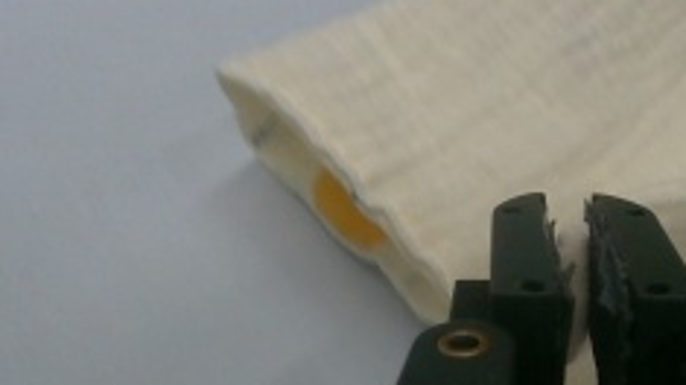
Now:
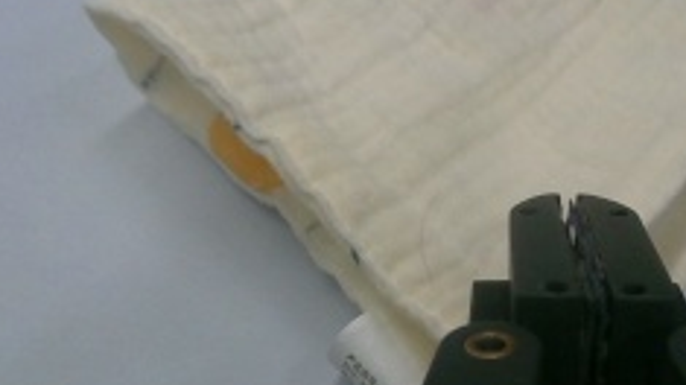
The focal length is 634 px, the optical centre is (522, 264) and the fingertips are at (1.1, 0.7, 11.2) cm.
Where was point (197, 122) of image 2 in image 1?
[303, 179]
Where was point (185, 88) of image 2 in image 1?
[295, 148]
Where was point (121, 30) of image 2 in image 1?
[248, 91]
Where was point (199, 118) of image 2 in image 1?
[305, 174]
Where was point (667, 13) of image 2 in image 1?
out of view
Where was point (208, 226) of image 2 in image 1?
[307, 278]
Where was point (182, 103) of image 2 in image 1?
[290, 161]
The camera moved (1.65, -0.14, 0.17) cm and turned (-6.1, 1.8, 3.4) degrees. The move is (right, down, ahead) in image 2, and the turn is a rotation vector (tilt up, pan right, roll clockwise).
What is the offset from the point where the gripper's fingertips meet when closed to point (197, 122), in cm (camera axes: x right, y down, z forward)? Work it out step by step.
In image 1: (303, 179)
Lens distortion: small
With the camera's turn undone = (303, 179) rotated by (6.1, -1.8, -3.4) degrees = (269, 122)
Disparity in x = 269 - 197 = 72 px
Pixels from centre = 269 - 522 = -253 px
Depth = (focal length · move right - pixels from centre · move ahead) / disparity = (634 · 1.65 - (-253) · 0.17) / 72 = (1046.1 - (-43.01)) / 72 = 1089.11 / 72 = 15.1 cm
Right of the camera = (x - centre x) · depth / focal length = (197 - 522) · 15.1 / 634 = -7.7 cm
Down from the camera = (y - centre y) · depth / focal length = (122 - 264) · 15.1 / 634 = -3.4 cm
From the fingertips = (right, down, depth) - fingertips = (-7.7, -3.4, 15.1) - (1.1, 0.7, 11.2) = (-8.8, -4.1, 3.9) cm
Between the fingers? no
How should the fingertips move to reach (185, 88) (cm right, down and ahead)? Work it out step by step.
In image 1: (295, 148)
Lens distortion: small
With the camera's turn undone = (295, 148) rotated by (6.1, -1.8, -3.4) degrees = (257, 90)
Disparity in x = 257 - 185 = 72 px
Pixels from centre = 257 - 522 = -265 px
Depth = (focal length · move right - pixels from centre · move ahead) / disparity = (634 · 1.65 - (-265) · 0.17) / 72 = (1046.1 - (-45.05)) / 72 = 1091.15 / 72 = 15.2 cm
Right of the camera = (x - centre x) · depth / focal length = (185 - 522) · 15.2 / 634 = -8.1 cm
Down from the camera = (y - centre y) · depth / focal length = (88 - 264) · 15.2 / 634 = -4.2 cm
From the fingertips = (right, down, depth) - fingertips = (-8.1, -4.2, 15.2) - (1.1, 0.7, 11.2) = (-9.2, -4.9, 4.0) cm
Between the fingers? no
